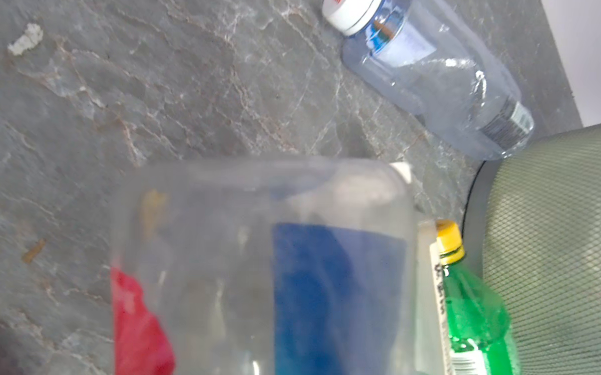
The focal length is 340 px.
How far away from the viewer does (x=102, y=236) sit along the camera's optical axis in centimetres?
13.7

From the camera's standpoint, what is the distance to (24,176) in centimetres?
12.2

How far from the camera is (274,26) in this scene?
205mm

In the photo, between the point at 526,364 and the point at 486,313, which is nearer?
the point at 486,313

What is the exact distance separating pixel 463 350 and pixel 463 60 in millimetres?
163

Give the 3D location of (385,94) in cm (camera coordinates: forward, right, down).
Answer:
(24.5, 5.6, -5.8)

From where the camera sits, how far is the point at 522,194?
11.35 inches

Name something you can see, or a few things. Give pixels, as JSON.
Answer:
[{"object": "gripped bottle", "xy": [339, 334]}]

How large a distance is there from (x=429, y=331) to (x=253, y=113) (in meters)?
0.141

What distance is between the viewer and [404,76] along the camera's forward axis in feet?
0.714

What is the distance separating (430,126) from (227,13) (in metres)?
0.163

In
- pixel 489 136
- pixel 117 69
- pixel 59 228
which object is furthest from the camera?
pixel 489 136

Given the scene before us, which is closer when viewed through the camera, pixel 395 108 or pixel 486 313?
pixel 486 313

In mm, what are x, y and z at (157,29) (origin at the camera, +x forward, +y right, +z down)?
(162, -70, -71)

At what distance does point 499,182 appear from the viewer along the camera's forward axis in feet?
1.009

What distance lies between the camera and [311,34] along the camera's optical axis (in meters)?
0.222

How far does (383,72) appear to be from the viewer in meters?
0.217

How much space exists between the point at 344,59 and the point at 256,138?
0.083 metres
